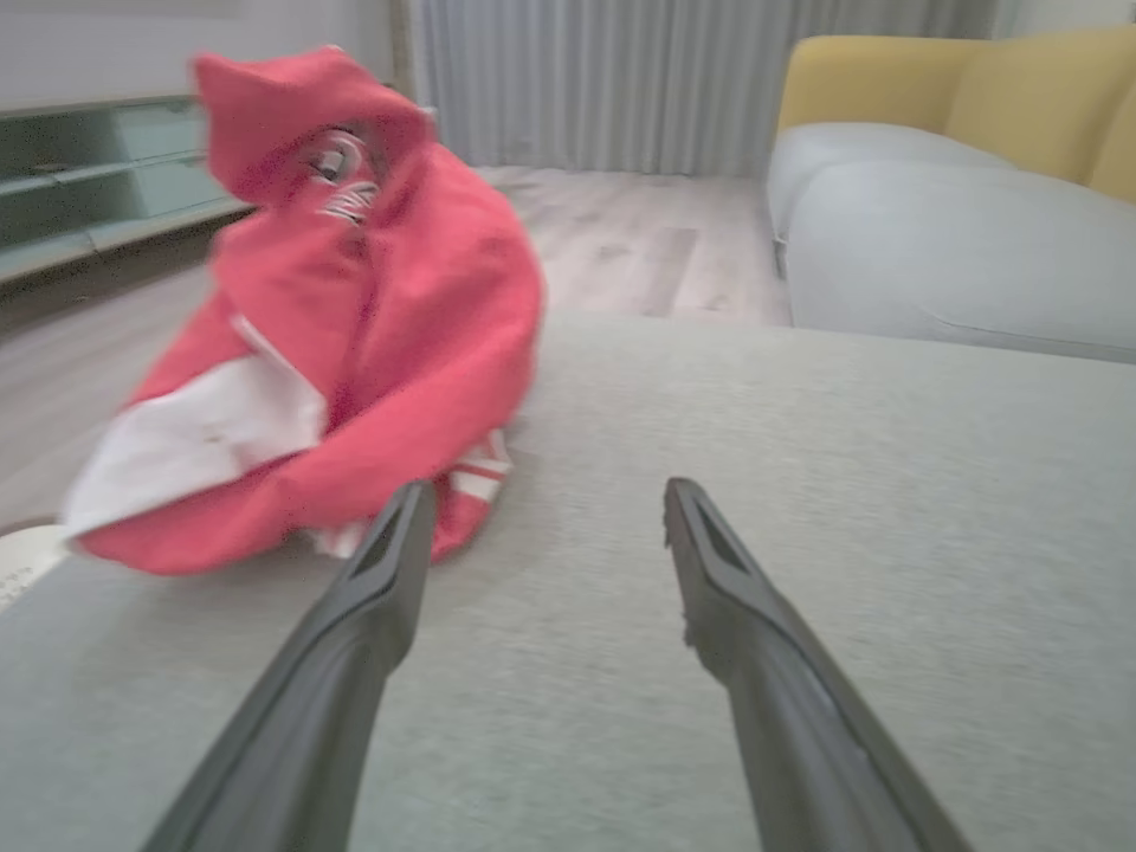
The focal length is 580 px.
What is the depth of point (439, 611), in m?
0.201
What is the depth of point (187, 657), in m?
0.192
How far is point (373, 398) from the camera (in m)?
0.211
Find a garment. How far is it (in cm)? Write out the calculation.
Location: (336, 382)
Edge pixels: (269, 547), (402, 97)
Apparent size = √((402 - 269)² + (547 - 97)²) = 469 px
Physical size ≈ 17.2 cm
Depth = focal length · physical size / apparent size = 580 · 17.2 / 469 = 21.3 cm
